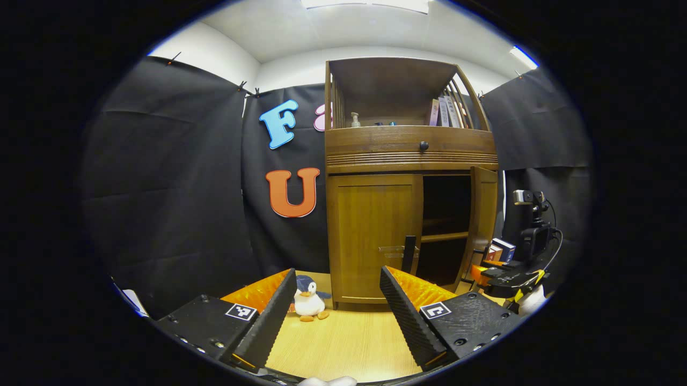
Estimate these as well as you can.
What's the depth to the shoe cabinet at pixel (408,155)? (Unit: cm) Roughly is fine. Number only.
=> 43
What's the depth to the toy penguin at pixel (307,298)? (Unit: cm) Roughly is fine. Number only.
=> 50
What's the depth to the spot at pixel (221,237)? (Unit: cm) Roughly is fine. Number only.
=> 66
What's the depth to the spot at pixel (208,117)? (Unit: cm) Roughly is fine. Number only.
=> 55
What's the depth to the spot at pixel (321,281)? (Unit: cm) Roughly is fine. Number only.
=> 85
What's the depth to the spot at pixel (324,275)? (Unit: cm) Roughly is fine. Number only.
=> 93
